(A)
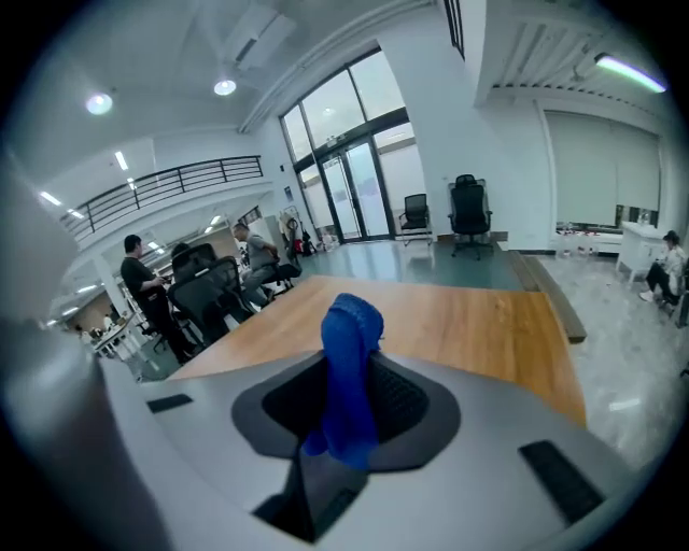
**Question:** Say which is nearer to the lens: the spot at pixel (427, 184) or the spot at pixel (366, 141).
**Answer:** the spot at pixel (427, 184)

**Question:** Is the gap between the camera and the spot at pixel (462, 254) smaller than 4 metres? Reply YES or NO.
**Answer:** YES

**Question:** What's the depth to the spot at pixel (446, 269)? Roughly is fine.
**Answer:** 2.0 metres

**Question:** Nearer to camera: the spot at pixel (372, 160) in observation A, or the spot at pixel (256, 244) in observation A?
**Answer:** the spot at pixel (256, 244) in observation A

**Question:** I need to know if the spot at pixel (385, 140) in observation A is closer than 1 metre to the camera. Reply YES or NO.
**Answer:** NO

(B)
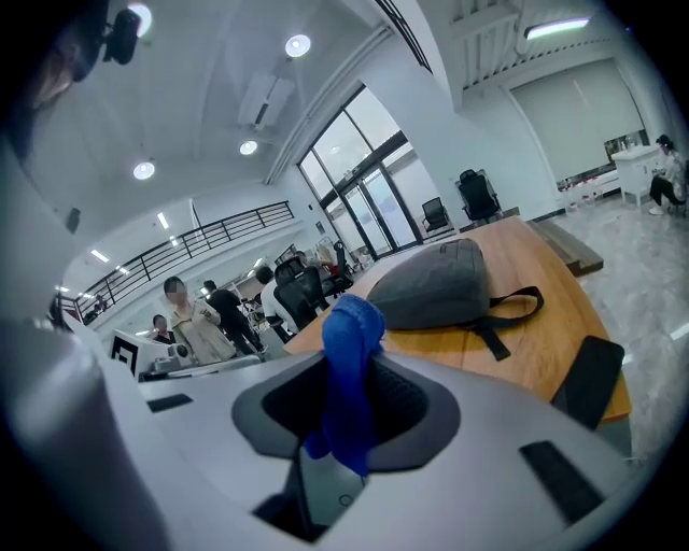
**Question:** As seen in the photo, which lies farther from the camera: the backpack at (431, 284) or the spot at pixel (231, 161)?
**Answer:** the spot at pixel (231, 161)

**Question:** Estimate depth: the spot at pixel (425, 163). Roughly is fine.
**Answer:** 3.0 metres

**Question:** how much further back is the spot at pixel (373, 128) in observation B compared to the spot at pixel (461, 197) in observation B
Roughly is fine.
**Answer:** 0.6 metres

